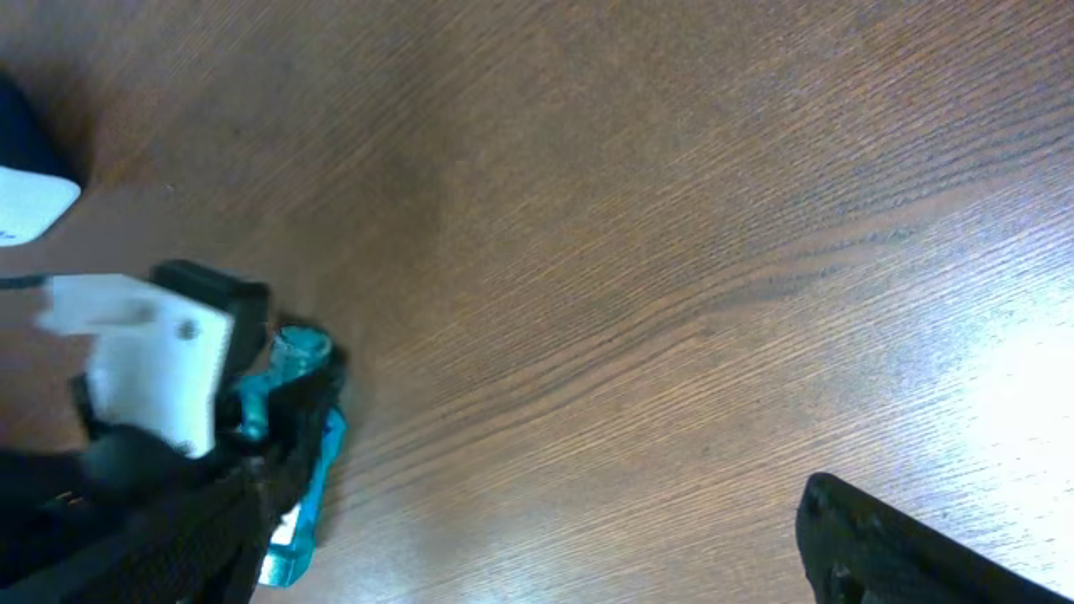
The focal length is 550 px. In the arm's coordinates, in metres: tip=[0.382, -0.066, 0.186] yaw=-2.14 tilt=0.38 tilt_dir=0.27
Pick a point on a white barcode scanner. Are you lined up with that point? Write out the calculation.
White barcode scanner: pixel (39, 183)
Where the gripper would land: (643, 304)
Offset right in the picture ≈ -0.380 m
Offset up in the picture ≈ 0.063 m
Picture right, in the arm's axes = (cos(yaw), sin(yaw)) = (cos(-2.14), sin(-2.14)) = (-0.539, -0.842)
Picture up, in the arm's axes = (-sin(yaw), cos(yaw)) = (0.842, -0.539)
Move = offset right × picture right + offset up × picture up = -0.380 × (-0.539, -0.842) + 0.063 × (0.842, -0.539) = (0.258, 0.286) m
Goal = tip + move = (0.382, -0.066) + (0.258, 0.286) = (0.640, 0.220) m
Length of the move = √(0.258² + 0.286²) = 0.385 m
Lined up (within 0.02 m)? 0.385 ≥ 0.02, so no
